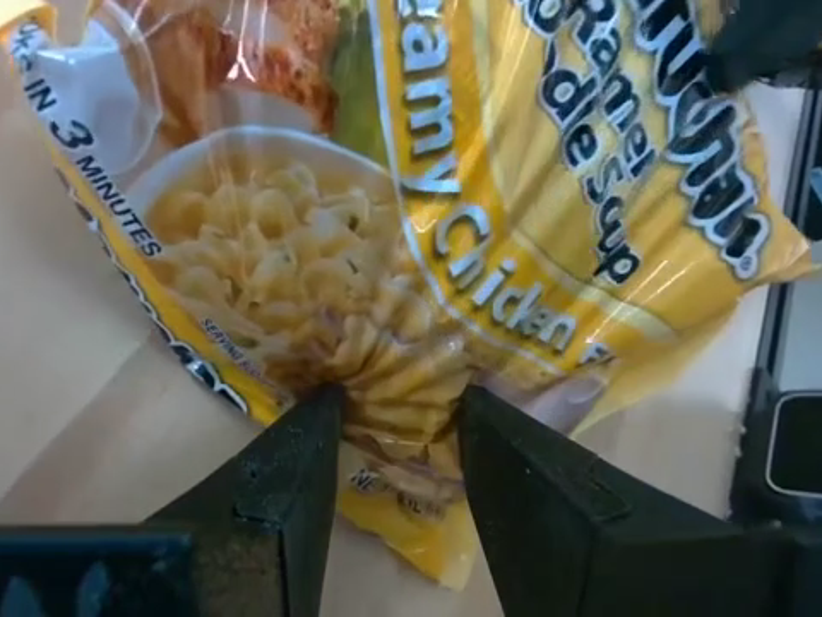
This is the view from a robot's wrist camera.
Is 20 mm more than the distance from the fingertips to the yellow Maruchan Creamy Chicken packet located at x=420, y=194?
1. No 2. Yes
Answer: 1
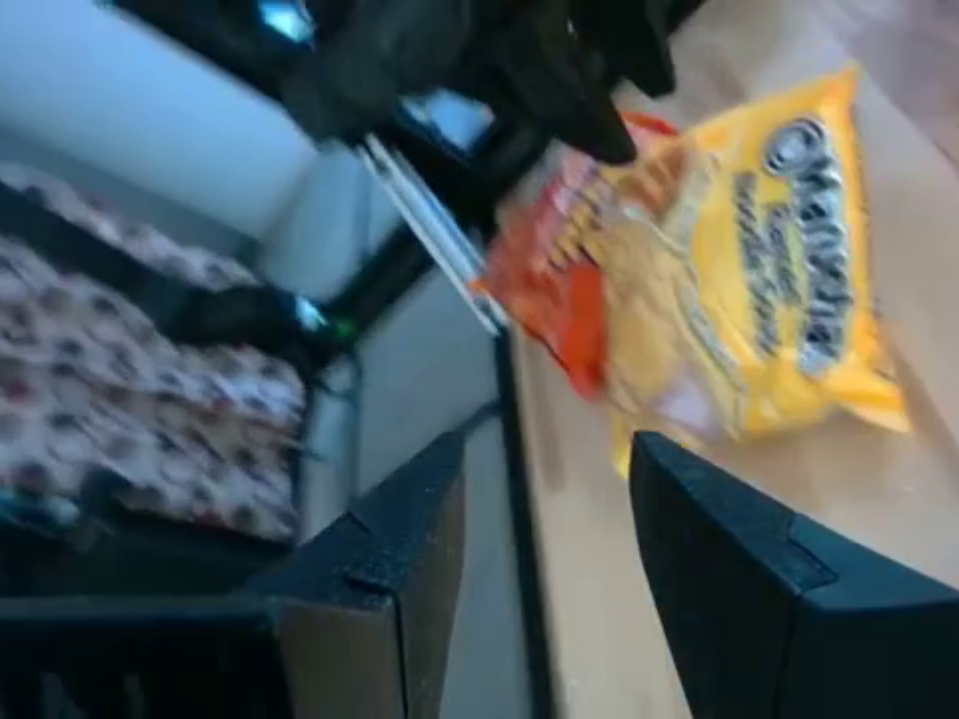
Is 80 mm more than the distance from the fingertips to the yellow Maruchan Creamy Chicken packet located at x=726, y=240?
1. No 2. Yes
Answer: 1
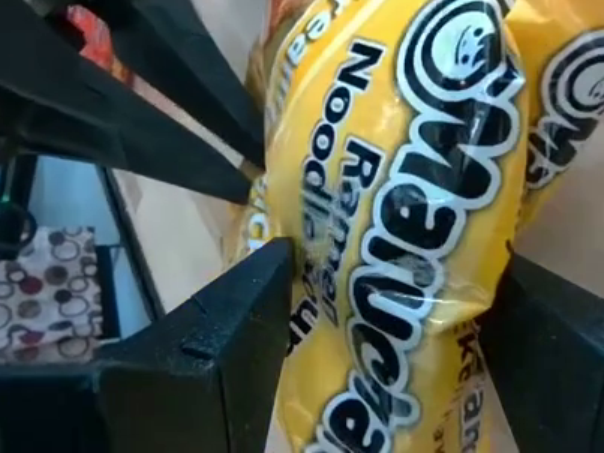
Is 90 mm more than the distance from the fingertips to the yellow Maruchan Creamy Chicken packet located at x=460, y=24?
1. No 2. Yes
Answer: 2
